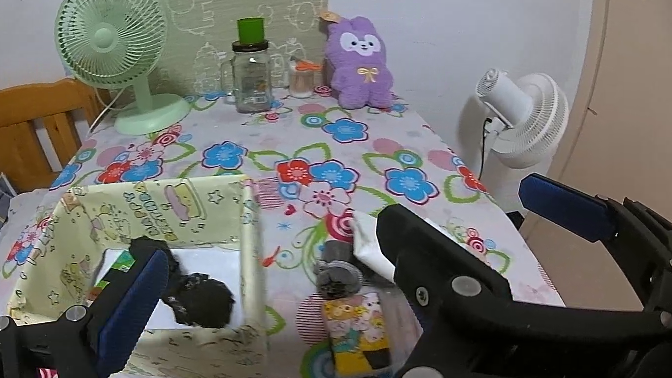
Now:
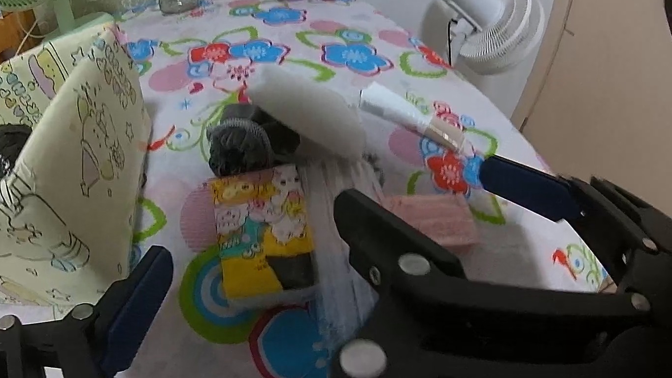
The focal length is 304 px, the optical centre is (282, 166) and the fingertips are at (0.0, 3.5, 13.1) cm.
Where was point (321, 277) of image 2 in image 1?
[393, 361]
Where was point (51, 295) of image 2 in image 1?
[214, 376]
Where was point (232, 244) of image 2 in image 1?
[341, 344]
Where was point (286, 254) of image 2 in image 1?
[373, 349]
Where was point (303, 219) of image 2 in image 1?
[383, 328]
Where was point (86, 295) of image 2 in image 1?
[243, 375]
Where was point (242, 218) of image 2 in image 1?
[347, 329]
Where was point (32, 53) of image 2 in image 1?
[169, 182]
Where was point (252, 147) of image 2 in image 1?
[352, 282]
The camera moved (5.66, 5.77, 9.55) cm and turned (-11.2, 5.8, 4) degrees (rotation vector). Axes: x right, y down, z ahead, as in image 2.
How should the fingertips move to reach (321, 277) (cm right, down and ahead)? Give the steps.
Same point in image 1: (393, 361)
Lens distortion: too large to triangulate
Depth ~ 12.2 cm
Right of the camera ~ 1.7 cm
Down from the camera ~ 4.7 cm
Offset = (right, down, depth) - fingertips = (1.7, 4.7, 12.2) - (0.0, 3.5, 13.1) = (1.7, 1.2, -0.9) cm
Between the fingers? yes
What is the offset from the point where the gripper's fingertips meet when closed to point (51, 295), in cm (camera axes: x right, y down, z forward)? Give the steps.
Same point in image 1: (214, 376)
Lens distortion: too large to triangulate
Depth ~ 11.1 cm
Right of the camera ~ -11.8 cm
Down from the camera ~ 6.6 cm
Offset = (right, down, depth) - fingertips = (-11.8, 6.6, 11.1) - (0.0, 3.5, 13.1) = (-11.8, 3.1, -2.0) cm
Between the fingers? no
